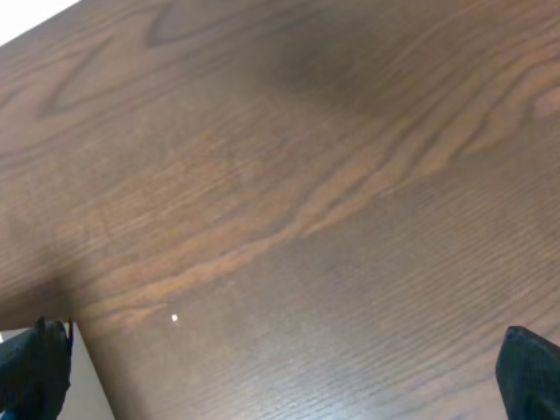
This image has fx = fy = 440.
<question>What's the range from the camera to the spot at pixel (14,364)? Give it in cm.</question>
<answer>The depth is 7.8cm.</answer>
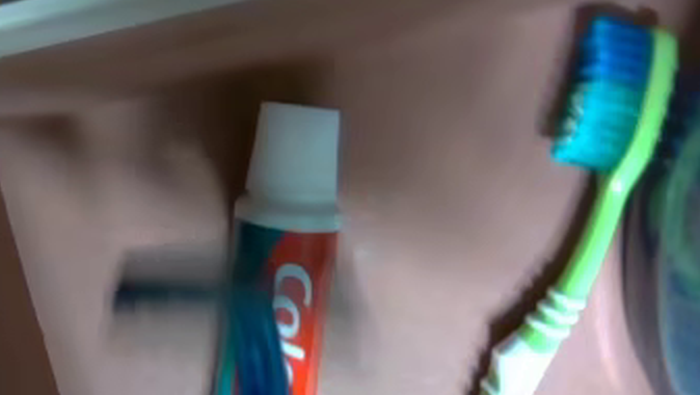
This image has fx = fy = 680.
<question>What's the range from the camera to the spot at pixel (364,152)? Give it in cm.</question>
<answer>The depth is 15.0cm.</answer>
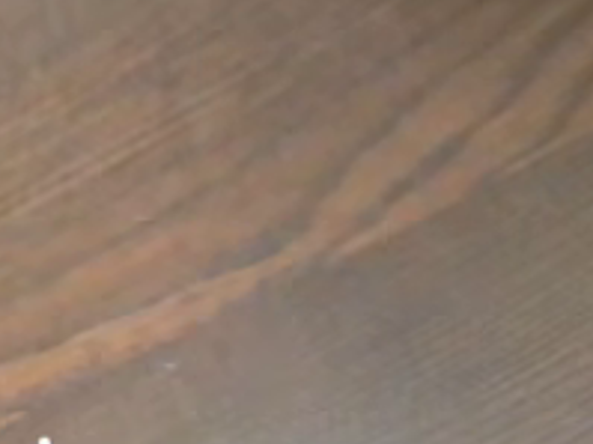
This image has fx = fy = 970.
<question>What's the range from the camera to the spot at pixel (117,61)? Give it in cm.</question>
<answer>The depth is 41.5cm.</answer>
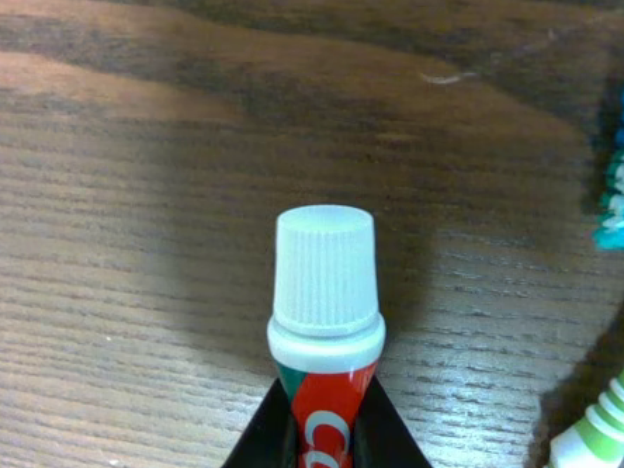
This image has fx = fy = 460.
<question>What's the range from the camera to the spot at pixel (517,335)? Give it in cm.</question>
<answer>The depth is 9.1cm.</answer>
